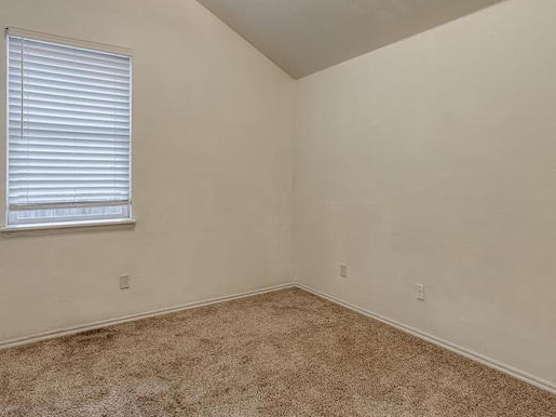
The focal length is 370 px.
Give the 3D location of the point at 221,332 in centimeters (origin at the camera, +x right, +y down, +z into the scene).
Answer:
(-42, 91, 277)

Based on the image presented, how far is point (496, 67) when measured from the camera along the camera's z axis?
2213 millimetres

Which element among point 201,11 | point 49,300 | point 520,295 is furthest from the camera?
point 201,11

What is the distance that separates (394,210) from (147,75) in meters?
2.24

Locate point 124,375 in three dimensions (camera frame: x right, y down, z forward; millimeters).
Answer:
(-891, 963, 2153)

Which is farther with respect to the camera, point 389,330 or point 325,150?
point 325,150

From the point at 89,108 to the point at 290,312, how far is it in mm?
2304

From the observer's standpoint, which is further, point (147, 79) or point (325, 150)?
point (325, 150)

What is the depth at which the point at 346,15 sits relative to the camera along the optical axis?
8.81 feet

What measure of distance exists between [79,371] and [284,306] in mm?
1691

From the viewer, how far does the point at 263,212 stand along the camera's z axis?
3704mm

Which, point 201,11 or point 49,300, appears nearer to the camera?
point 49,300

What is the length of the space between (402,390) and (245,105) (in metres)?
2.61

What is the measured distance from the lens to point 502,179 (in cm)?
223

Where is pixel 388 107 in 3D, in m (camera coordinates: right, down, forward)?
(0.86, -0.79, 2.87)

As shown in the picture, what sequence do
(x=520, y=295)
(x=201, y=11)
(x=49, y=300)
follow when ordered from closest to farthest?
(x=520, y=295), (x=49, y=300), (x=201, y=11)

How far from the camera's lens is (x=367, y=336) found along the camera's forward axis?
8.98 ft

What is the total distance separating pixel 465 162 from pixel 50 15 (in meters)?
3.00

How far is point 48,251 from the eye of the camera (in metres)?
2.58

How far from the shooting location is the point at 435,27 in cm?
249

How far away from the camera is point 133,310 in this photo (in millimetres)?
2982

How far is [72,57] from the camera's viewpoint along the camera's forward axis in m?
2.60

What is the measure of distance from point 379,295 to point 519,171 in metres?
1.40
